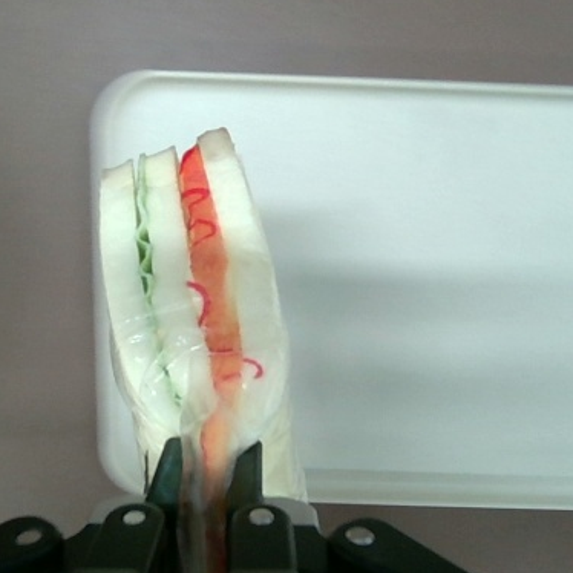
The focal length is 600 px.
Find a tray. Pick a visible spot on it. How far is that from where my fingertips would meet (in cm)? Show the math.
Where the fingertips would meet: pixel (215, 471), depth ≈ 16.3 cm
Tray: pixel (503, 287), depth ≈ 36.5 cm
Ahead = object depth - fingertip depth = 36.5 - 16.3 = 20.2 cm
Right of the fingertips ≈ 16.2 cm
Down from the fingertips ≈ -4.8 cm
Distance = √(ahead² + right² + down²) = √(20.2² + 16.2² + (-4.8)²) = 26.3 cm
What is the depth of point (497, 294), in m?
0.366
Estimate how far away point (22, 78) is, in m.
0.345
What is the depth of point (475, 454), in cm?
38.7
